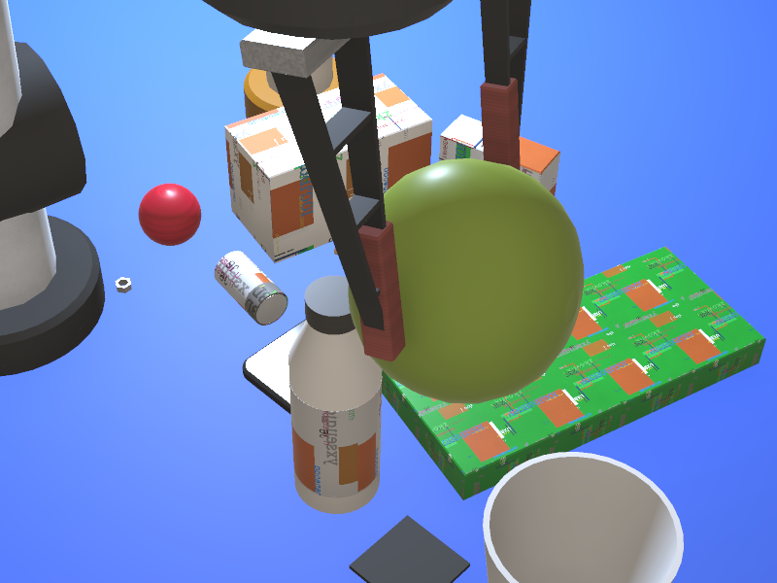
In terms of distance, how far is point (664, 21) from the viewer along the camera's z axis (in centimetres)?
112.3

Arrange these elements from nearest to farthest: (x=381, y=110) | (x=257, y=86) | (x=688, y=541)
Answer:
(x=688, y=541), (x=381, y=110), (x=257, y=86)

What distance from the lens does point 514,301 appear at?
1.050 feet

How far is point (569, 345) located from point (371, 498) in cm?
16.1

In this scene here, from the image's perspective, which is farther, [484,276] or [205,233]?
[205,233]

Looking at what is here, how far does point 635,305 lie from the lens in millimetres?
833

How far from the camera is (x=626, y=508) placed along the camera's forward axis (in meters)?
0.633

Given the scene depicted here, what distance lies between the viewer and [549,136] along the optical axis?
1.001 m

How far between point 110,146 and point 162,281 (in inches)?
6.26

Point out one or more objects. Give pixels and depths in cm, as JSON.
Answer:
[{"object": "tile", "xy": [409, 558], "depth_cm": 71.4}, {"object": "bottle", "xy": [334, 404], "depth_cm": 67.4}]

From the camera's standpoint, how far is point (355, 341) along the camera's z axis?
66.2 centimetres

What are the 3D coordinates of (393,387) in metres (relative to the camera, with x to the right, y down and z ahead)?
(0.003, 0.058, 0.783)

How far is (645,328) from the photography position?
818mm

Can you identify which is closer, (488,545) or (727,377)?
(488,545)

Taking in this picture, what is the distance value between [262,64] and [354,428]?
0.455 m

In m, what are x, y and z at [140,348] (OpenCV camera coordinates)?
(-0.158, 0.036, 0.830)

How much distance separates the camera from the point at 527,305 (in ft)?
1.056

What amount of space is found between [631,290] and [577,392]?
3.94 inches
